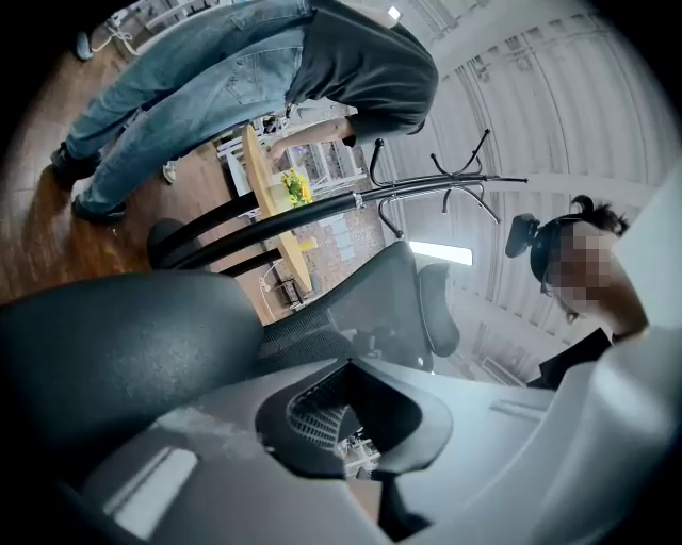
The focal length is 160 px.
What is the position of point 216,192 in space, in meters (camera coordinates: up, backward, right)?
(0.902, -1.339, -1.380)

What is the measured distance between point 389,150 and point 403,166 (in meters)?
0.37

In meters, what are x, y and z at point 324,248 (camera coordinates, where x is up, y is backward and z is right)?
(0.483, -2.777, -0.371)

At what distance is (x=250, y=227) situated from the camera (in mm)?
331

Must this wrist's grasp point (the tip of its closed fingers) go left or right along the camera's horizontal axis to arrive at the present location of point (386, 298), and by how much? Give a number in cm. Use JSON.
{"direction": "right", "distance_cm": 9.3}

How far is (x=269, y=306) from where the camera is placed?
6.306ft

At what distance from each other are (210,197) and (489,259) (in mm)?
3245

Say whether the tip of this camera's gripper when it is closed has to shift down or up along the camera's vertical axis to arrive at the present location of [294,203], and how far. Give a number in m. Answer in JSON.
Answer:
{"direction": "up", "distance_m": 0.332}

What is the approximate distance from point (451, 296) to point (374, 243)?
1.68m

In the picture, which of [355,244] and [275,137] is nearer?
[275,137]

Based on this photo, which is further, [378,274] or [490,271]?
[490,271]

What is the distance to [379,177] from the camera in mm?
2680

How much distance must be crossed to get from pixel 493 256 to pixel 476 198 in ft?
5.92

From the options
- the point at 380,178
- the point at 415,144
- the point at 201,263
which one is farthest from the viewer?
the point at 380,178

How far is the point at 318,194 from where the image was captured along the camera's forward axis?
2311 millimetres

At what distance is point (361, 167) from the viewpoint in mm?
2588

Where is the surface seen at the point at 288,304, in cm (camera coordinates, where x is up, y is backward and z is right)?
(-49.9, -265.3, -98.6)

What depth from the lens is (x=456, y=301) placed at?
2.32m

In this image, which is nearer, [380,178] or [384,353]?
[384,353]

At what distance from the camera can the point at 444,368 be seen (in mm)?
2814

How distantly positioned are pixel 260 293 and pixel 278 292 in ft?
2.04

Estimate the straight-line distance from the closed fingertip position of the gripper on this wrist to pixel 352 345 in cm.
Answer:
26.6

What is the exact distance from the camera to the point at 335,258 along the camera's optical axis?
2.88 m

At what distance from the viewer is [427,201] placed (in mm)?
2130

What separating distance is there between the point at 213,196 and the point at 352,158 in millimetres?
1848

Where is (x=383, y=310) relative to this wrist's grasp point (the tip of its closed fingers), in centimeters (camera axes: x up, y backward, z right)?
(-3.2, -27.9, 8.5)

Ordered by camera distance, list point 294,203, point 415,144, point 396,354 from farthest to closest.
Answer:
point 415,144 > point 294,203 > point 396,354
